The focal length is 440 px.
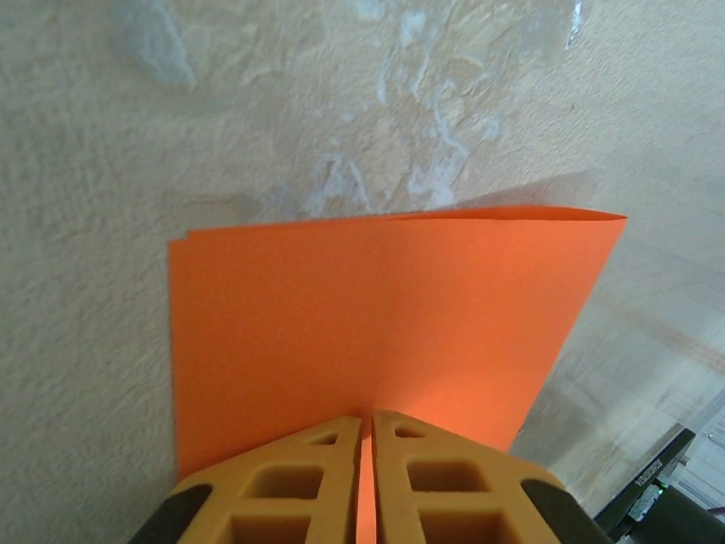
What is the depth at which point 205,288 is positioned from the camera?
58mm

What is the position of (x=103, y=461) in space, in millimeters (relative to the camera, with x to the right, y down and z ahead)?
(-35, 27, 61)

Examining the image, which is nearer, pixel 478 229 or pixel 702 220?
pixel 478 229

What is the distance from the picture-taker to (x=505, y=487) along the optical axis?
0.201ft

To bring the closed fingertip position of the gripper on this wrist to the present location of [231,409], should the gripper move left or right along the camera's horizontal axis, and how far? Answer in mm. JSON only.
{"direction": "left", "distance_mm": 21}

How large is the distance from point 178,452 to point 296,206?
0.139 ft

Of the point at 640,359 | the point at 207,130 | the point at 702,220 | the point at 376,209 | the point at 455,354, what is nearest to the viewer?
the point at 207,130

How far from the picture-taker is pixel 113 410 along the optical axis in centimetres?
5.8

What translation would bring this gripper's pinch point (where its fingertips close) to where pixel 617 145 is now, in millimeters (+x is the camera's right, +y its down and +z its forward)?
(62, -64, 12)

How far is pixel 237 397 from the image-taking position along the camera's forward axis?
0.069m

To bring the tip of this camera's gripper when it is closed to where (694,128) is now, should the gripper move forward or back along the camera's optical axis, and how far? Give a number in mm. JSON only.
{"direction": "forward", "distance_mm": 35}

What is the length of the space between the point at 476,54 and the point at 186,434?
0.073 meters

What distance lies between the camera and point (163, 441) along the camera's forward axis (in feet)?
0.215

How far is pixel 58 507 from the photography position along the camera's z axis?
0.060 m

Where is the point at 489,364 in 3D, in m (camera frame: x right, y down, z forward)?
(0.033, 0.024, 0.110)

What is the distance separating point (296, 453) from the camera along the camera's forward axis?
0.073m

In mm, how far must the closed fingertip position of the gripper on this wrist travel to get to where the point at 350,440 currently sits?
17

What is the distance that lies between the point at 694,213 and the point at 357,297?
0.156 metres

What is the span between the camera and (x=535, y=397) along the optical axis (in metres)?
0.138

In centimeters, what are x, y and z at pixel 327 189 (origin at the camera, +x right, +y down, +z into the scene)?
(-0.4, -1.1, 6.3)

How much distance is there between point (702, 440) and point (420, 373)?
0.718 metres

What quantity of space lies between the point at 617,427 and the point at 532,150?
0.233 meters

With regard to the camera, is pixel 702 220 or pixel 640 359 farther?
pixel 640 359

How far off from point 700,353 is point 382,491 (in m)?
0.339

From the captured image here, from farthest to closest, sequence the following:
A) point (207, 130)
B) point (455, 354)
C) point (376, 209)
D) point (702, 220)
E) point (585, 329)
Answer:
point (702, 220) > point (585, 329) > point (455, 354) > point (376, 209) > point (207, 130)

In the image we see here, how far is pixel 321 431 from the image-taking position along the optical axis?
8.1 centimetres

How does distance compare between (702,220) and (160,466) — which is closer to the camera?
(160,466)
